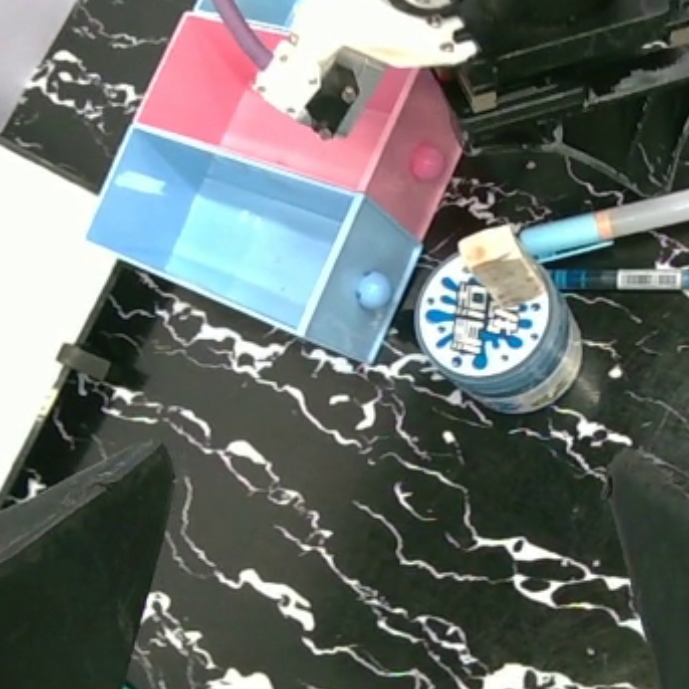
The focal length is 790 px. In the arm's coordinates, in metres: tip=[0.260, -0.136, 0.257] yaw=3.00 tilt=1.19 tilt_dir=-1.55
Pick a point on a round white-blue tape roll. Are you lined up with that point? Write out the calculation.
Round white-blue tape roll: pixel (511, 358)
Going straight down, the gripper lands at: (593, 547)
Error right in the picture: about -0.019 m
Error up in the picture: about 0.075 m
Picture right, in the arm's axes = (cos(yaw), sin(yaw)) = (cos(3.00), sin(3.00)) = (-0.990, 0.141)
Picture up, in the arm's axes = (-sin(yaw), cos(yaw)) = (-0.141, -0.990)
Move = error right * picture right + error up * picture up = -0.019 * (-0.990, 0.141) + 0.075 * (-0.141, -0.990) = (0.008, -0.077) m
New position = tip + move = (0.260, -0.136) + (0.008, -0.077) = (0.268, -0.213) m
Distance to move = sqrt(0.008^2 + (-0.077)^2) = 0.077 m
Lined up (within 0.02 m)? 0.077 >= 0.02, so no
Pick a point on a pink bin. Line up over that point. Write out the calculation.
Pink bin: pixel (394, 157)
Going straight down, the gripper lands at: (593, 547)
Error right in the picture: about -0.074 m
Error up in the picture: about 0.184 m
Picture right, in the arm's axes = (cos(yaw), sin(yaw)) = (cos(3.00), sin(3.00)) = (-0.990, 0.141)
Picture up, in the arm's axes = (-sin(yaw), cos(yaw)) = (-0.141, -0.990)
Move = error right * picture right + error up * picture up = -0.074 * (-0.990, 0.141) + 0.184 * (-0.141, -0.990) = (0.047, -0.193) m
New position = tip + move = (0.260, -0.136) + (0.047, -0.193) = (0.307, -0.329) m
Distance to move = sqrt(0.047^2 + (-0.193)^2) = 0.199 m
Lined up already (within 0.02 m)? 0.199 >= 0.02, so no
